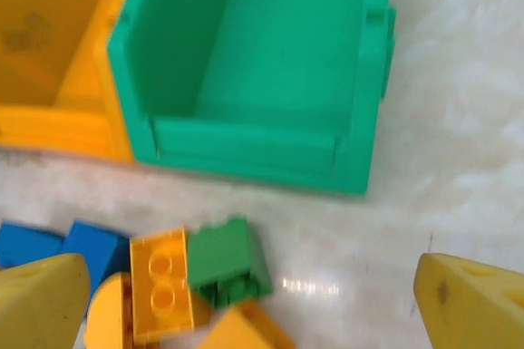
- Is the direct distance between the yellow-orange lego seen at 169,309 and the gripper's fingertips at most 73 millimetres?
- No
- Which horizontal direction does the yellow-orange lego seen at 169,309 take toward the green container seen at 251,44 in this image, right or left?
- Right
- Seen in this image, does the green brick seen at 227,262 lie left or right of the gripper?
- Left
- Toward the green brick seen at 227,262: does the green container seen at 251,44 go closer to the camera or farther from the camera?
- Closer
